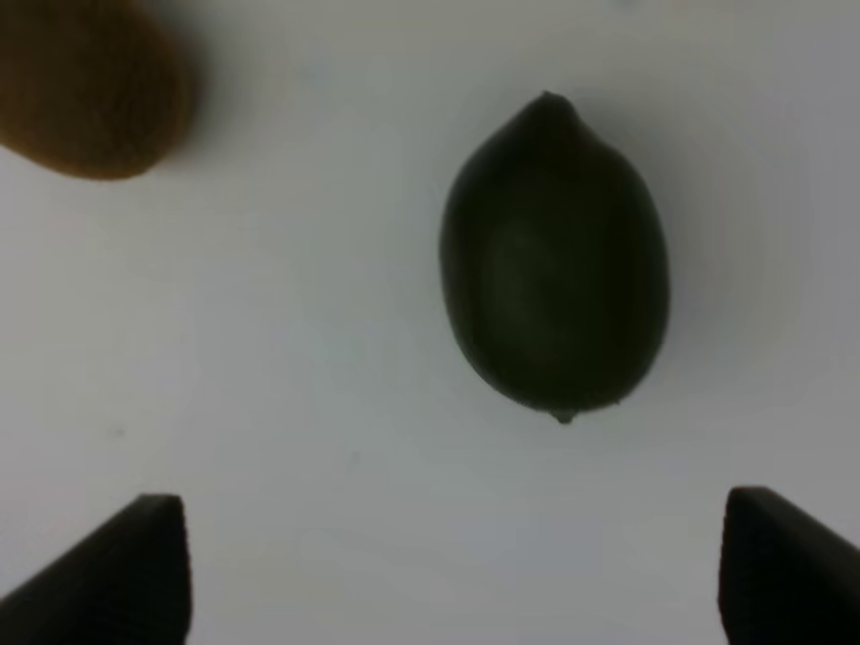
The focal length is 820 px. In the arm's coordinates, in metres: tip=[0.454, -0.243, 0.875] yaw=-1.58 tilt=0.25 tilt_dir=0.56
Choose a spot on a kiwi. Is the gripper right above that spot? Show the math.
Kiwi: at (88, 88)
Going straight down, the gripper lands at: (480, 374)
Offset right in the picture: about -0.106 m
Offset up in the picture: about 0.072 m
Picture right, in the arm's axes = (cos(yaw), sin(yaw)) = (cos(-1.58), sin(-1.58)) = (-0.009, -1.000)
Picture up, in the arm's axes = (-sin(yaw), cos(yaw)) = (1.000, -0.009)
Move = offset right * picture right + offset up * picture up = -0.106 * (-0.009, -1.000) + 0.072 * (1.000, -0.009) = (0.073, 0.105) m
Goal = tip + move = (0.454, -0.243) + (0.073, 0.105) = (0.527, -0.138) m
Distance to move = sqrt(0.073^2 + 0.105^2) = 0.128 m
Lined up (within 0.02 m)? 0.128 >= 0.02, so no
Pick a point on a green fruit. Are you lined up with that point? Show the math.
Green fruit: at (554, 257)
Going straight down, the gripper lands at: (480, 374)
Offset right in the picture: about 0.017 m
Offset up in the picture: about 0.032 m
Picture right, in the arm's axes = (cos(yaw), sin(yaw)) = (cos(-1.58), sin(-1.58)) = (-0.009, -1.000)
Picture up, in the arm's axes = (-sin(yaw), cos(yaw)) = (1.000, -0.009)
Move = offset right * picture right + offset up * picture up = 0.017 * (-0.009, -1.000) + 0.032 * (1.000, -0.009) = (0.032, -0.017) m
Goal = tip + move = (0.454, -0.243) + (0.032, -0.017) = (0.486, -0.260) m
Distance to move = sqrt(0.032^2 + (-0.017)^2) = 0.036 m
Lined up (within 0.02 m)? 0.036 >= 0.02, so no
